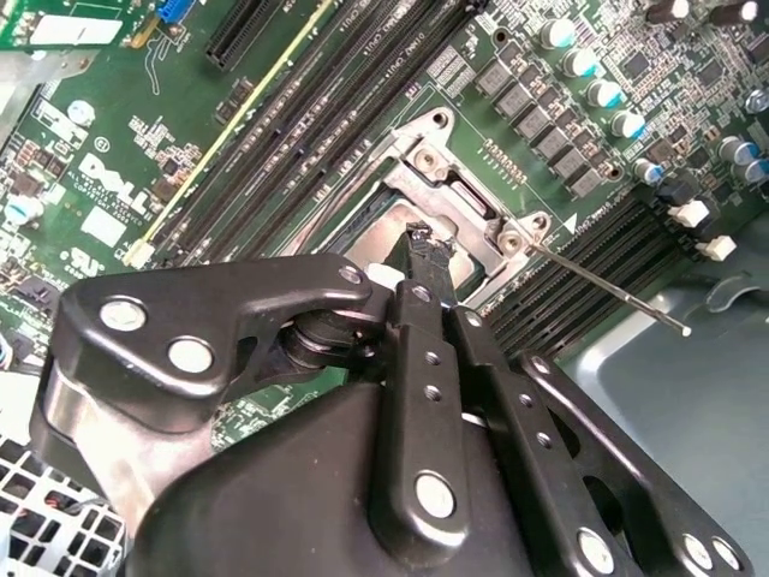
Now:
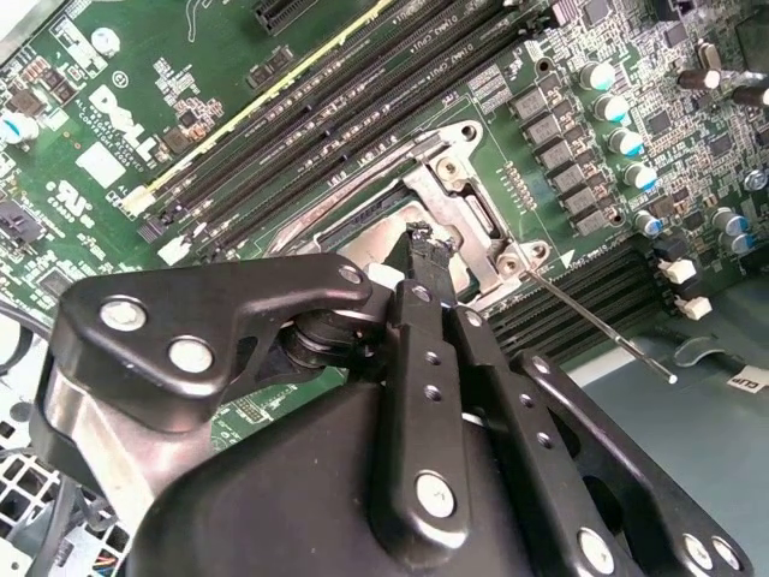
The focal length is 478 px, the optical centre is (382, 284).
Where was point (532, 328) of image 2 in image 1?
[551, 301]
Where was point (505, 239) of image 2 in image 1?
[501, 218]
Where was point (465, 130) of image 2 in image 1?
[436, 118]
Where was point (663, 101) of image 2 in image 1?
[636, 42]
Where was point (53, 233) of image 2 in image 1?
hidden
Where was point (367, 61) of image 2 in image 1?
[323, 74]
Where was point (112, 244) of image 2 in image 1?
hidden
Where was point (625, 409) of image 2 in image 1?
[663, 366]
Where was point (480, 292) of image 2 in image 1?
[487, 276]
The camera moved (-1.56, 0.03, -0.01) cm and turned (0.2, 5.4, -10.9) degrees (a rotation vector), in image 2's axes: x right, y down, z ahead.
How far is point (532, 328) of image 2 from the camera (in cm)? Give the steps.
Match in image 1: (551, 301)
Lens distortion: small
Corrected for the turn = (551, 301) rotated by (-0.2, -5.4, 10.9) degrees = (496, 329)
Shift in x = 496 - 532 = -36 px
Pixels from centre = 496 - 382 = 114 px
Depth = (focal length · move right - pixels from centre · move ahead) / shift = (478 · (-1.56) - 114 · (-0.01)) / (-36) = (-745.68 - (-1.14)) / (-36) = -744.54 / (-36) = 20.7 cm
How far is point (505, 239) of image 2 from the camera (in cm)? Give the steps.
Match in image 1: (501, 218)
Lens distortion: small
Corrected for the turn = (501, 218) rotated by (-0.2, -5.4, 10.9) degrees = (464, 240)
Shift in x = 464 - 505 = -41 px
Pixels from centre = 464 - 382 = 82 px
Depth = (focal length · move right - pixels from centre · move ahead) / shift = (478 · (-1.56) - 82 · (-0.01)) / (-41) = (-745.68 - (-0.82)) / (-41) = -744.86 / (-41) = 18.2 cm
